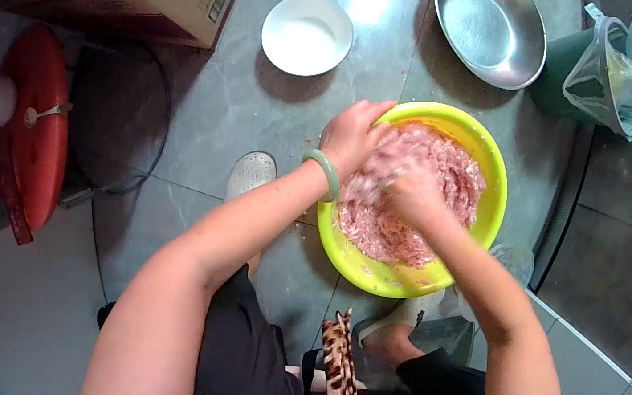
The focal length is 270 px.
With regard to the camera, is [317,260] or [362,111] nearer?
[362,111]

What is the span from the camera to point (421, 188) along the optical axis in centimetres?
40.5

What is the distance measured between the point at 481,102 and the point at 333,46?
0.35 metres

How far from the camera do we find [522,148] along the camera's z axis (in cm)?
53.6

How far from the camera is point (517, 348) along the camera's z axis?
200mm

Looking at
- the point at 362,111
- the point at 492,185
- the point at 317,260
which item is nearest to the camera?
the point at 362,111

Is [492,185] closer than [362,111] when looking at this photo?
No

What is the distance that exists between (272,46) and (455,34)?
0.39 m

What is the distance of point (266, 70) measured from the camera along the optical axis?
1.564 ft

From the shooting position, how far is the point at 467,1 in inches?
16.78

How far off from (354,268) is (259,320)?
0.21 meters

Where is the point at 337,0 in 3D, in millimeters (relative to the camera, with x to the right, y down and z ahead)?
(33, -385, 435)

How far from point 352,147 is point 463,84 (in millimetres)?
349

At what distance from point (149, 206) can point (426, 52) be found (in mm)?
680

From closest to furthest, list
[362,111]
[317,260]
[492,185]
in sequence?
[362,111], [492,185], [317,260]

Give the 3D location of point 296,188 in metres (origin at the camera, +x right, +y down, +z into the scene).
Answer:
(-0.022, -0.010, 0.313)

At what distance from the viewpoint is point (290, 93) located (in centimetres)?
48.7

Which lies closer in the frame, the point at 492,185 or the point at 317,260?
the point at 492,185

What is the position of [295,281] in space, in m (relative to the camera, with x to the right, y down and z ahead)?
(-0.049, 0.190, 0.597)

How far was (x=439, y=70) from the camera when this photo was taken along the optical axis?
48.3cm

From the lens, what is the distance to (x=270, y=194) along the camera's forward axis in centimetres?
28.8

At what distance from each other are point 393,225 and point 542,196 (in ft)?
1.63

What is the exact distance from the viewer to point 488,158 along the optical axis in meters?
0.42
